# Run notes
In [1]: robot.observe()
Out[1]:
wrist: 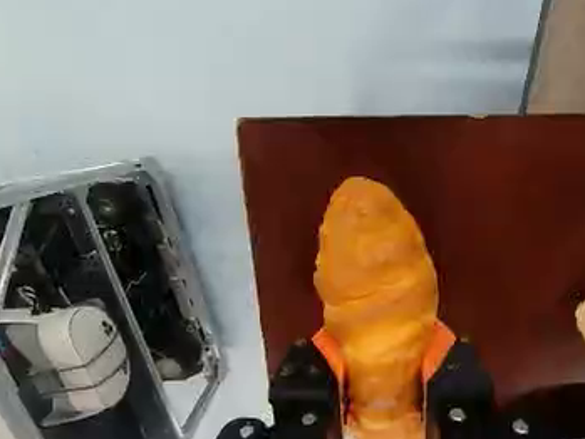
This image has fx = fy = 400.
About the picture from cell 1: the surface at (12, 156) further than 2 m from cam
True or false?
False

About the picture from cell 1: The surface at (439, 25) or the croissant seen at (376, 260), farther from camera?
The surface at (439, 25)

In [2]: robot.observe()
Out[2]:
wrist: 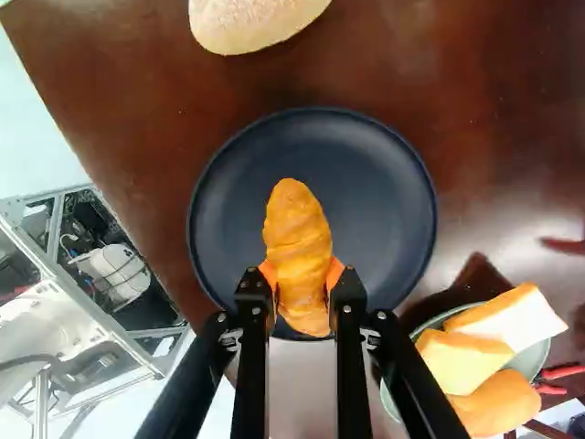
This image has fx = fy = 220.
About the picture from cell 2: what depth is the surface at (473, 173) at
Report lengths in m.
About 0.227 m

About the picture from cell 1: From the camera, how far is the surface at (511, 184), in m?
About 0.162 m

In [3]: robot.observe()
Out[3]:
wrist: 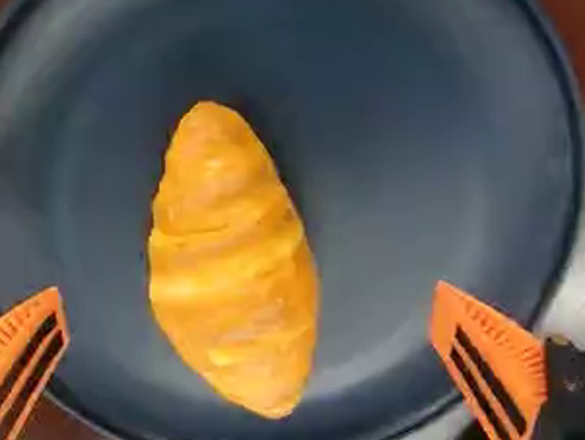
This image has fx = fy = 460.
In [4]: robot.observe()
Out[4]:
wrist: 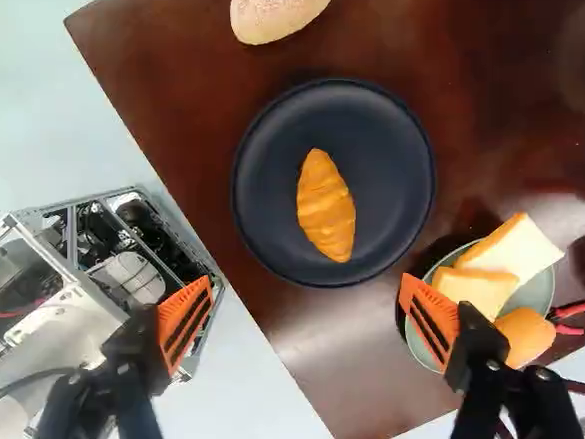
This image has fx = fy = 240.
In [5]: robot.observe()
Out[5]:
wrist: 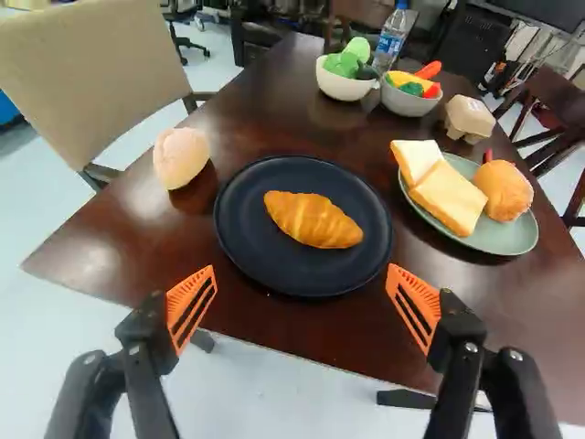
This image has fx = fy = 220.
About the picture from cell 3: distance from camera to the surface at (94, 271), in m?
About 0.200 m

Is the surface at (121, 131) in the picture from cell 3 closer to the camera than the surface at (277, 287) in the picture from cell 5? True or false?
True

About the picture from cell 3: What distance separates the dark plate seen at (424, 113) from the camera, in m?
About 0.188 m

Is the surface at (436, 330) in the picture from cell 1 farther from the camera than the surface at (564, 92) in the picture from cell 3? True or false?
False

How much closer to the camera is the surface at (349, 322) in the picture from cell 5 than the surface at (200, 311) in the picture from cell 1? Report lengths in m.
0.794 m

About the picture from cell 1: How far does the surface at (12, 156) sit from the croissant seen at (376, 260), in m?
About 1.137 m

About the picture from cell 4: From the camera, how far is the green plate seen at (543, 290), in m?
About 0.350 m

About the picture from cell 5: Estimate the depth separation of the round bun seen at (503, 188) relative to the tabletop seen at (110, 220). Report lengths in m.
About 0.092 m

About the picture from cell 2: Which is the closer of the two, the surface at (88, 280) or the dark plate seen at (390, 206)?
The dark plate seen at (390, 206)

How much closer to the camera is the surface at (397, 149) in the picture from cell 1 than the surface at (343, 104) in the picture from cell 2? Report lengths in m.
0.030 m

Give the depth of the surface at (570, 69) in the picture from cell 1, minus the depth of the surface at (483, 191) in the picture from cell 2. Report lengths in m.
0.126 m

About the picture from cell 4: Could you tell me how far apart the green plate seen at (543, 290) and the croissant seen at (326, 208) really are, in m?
About 0.398 m

